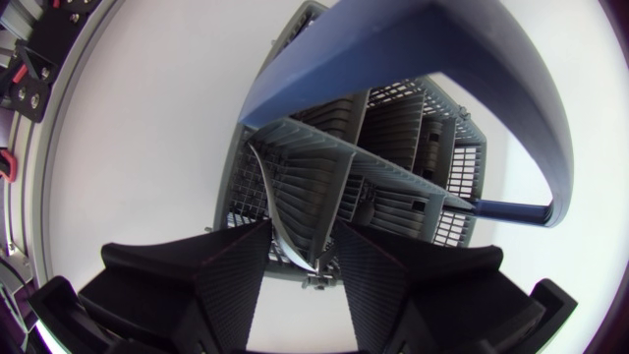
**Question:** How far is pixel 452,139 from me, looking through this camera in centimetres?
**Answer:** 17.7 cm

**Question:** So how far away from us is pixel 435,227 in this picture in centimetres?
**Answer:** 16.1 cm

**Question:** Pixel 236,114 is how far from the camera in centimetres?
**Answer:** 20.5 cm

